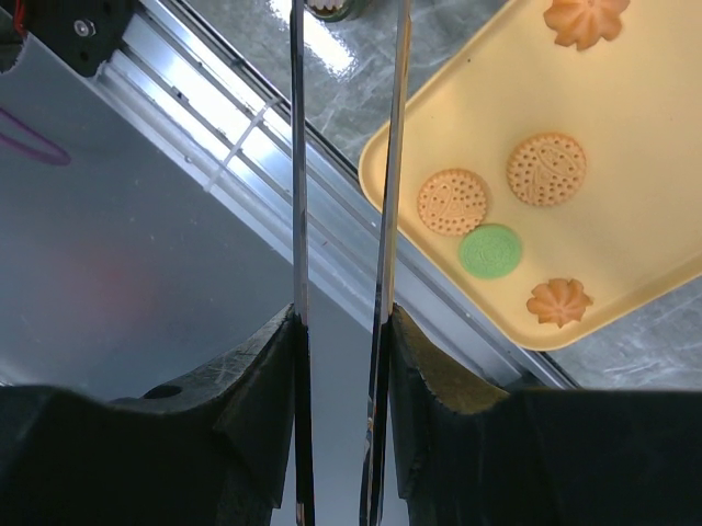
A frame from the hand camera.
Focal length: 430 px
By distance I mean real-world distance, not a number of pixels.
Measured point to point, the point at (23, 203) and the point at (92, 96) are 5.3 in apart.
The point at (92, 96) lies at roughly 12.5 in from the camera.
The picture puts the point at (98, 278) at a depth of 16.0 in.
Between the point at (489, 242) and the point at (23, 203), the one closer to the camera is the point at (489, 242).
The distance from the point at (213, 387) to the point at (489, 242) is 10.5 in.
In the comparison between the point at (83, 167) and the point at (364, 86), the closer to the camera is the point at (364, 86).
